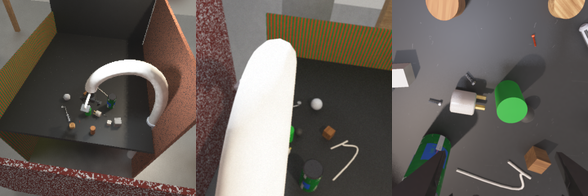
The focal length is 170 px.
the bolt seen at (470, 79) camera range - 29.0 centimeters.
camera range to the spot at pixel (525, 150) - 38.6 centimeters.
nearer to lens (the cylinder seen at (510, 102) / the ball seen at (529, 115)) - The cylinder.
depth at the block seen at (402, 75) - 25.8 centimeters.
